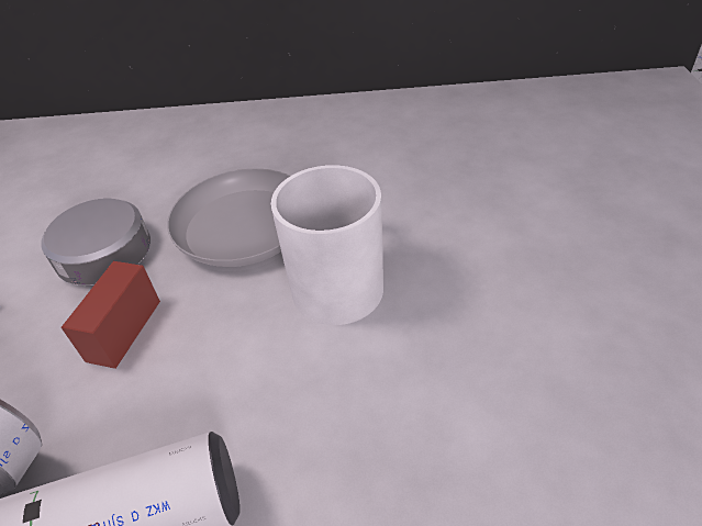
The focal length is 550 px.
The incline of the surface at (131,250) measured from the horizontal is 90°.
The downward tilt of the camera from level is 45°.
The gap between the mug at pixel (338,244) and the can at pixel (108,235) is 14.1 cm.
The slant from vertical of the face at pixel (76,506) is 82°.
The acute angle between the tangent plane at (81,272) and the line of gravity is 0°.
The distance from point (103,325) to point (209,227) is 15.3 cm.
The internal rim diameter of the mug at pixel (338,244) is 7.0 cm.
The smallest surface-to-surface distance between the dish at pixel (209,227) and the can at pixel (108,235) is 2.0 cm.
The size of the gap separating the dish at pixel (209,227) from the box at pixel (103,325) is 4.1 cm.
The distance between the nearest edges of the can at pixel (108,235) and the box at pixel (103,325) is 2.6 cm.
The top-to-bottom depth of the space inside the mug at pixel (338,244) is 9.0 cm.
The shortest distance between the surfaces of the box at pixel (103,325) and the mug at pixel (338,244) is 10.9 cm.
